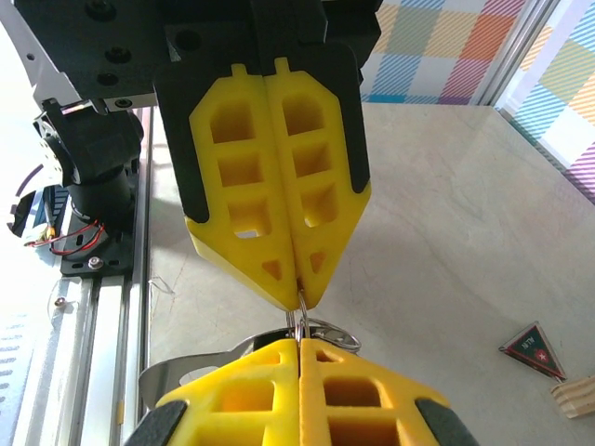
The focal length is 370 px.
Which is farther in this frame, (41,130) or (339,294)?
(339,294)

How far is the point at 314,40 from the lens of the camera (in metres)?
0.092

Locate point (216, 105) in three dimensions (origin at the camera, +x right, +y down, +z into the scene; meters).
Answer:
(-0.018, -0.028, 0.086)

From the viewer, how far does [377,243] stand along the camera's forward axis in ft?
1.570

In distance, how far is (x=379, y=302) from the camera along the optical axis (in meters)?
0.419

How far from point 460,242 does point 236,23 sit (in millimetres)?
485

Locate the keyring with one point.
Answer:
[172,376]

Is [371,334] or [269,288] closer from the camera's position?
[269,288]

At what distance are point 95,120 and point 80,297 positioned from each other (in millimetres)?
176

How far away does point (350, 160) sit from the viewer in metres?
0.097

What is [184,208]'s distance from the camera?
8.7 cm

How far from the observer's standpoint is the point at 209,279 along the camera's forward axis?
40.4 centimetres

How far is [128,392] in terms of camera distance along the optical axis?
316mm

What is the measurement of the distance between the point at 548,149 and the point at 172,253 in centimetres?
73.4

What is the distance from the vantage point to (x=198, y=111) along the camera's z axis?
86 mm

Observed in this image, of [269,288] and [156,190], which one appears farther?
[156,190]

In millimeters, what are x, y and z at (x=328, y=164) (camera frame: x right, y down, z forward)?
(9, -16, 97)
